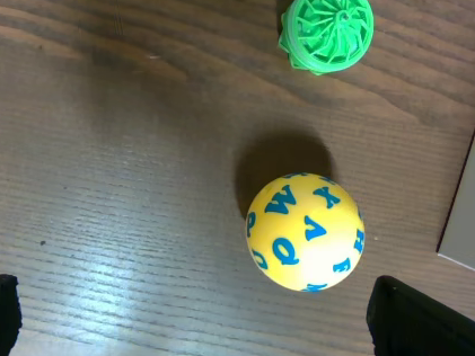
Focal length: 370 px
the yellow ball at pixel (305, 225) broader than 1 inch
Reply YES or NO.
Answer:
YES.
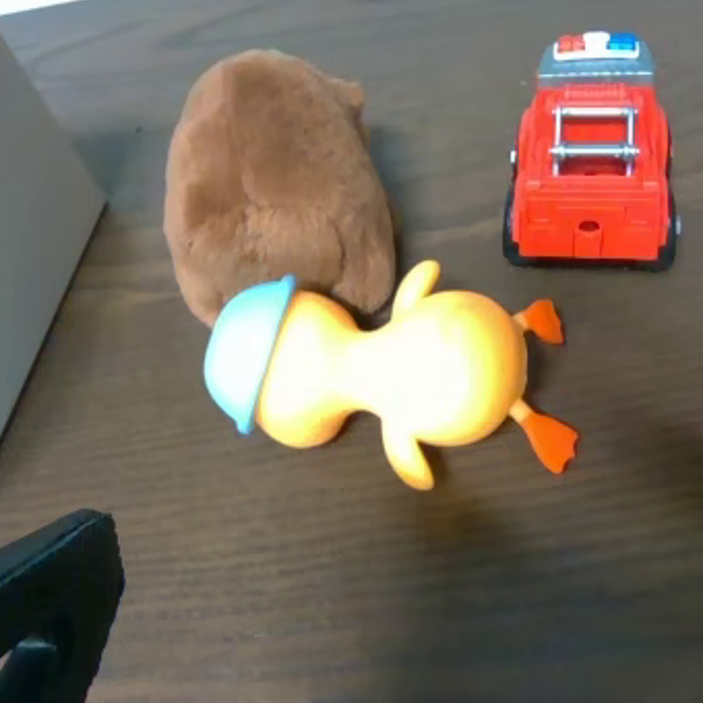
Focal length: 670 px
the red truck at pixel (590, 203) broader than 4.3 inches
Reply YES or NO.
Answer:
NO.
